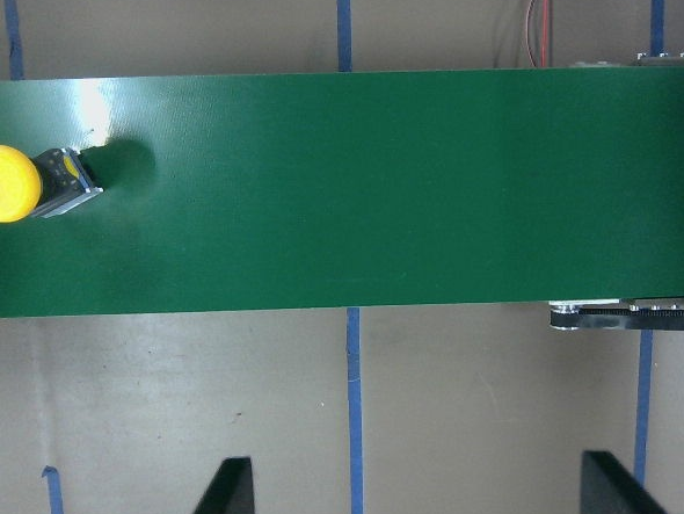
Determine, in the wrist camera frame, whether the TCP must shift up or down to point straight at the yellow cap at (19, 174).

Up.

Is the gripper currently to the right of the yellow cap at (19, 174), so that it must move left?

Yes.

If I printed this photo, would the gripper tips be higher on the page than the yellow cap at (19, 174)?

No.

